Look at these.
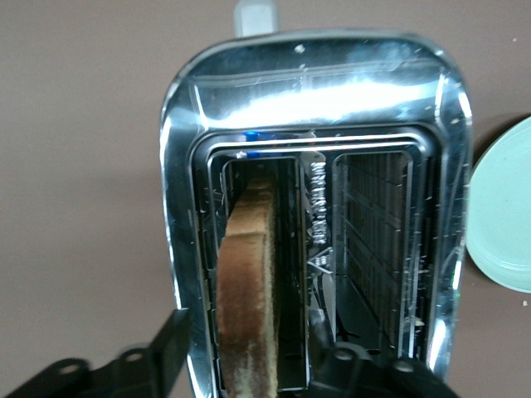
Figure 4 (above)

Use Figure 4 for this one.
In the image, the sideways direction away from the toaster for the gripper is left.
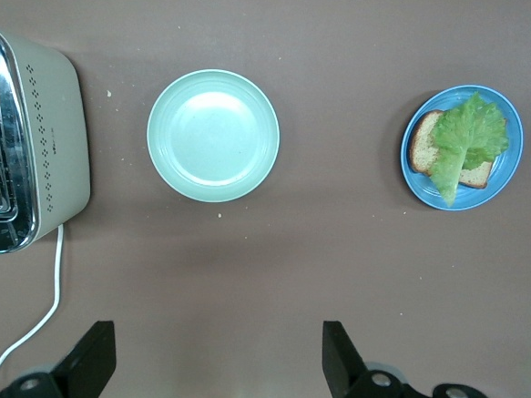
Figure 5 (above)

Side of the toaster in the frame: left.
